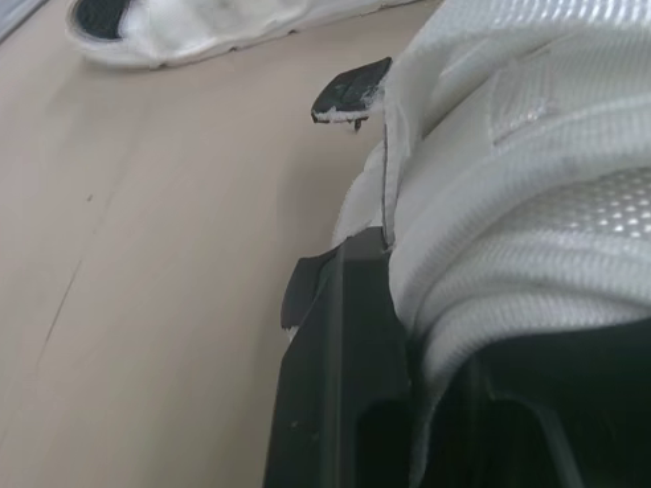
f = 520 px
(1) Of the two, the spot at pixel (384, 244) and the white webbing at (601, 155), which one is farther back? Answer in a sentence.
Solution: In terms of distance to the camera, between the spot at pixel (384, 244) and the white webbing at (601, 155) the larger belongs to the spot at pixel (384, 244).
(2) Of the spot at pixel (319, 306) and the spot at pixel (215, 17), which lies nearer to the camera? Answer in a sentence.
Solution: Comparing the spot at pixel (319, 306) and the spot at pixel (215, 17), the smaller distance from the camera belongs to the spot at pixel (319, 306).
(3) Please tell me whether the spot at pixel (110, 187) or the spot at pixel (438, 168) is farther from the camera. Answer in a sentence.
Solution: Checking the spot at pixel (110, 187) against the spot at pixel (438, 168), the farther from the camera turns out to be the spot at pixel (110, 187).
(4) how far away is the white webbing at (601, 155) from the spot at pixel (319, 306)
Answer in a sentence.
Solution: Measured point to point, the spot at pixel (319, 306) and the white webbing at (601, 155) are 37 mm apart.
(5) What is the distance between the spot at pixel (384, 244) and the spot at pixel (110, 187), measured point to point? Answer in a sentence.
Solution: The 3D distance between the spot at pixel (384, 244) and the spot at pixel (110, 187) comes to 175 mm.
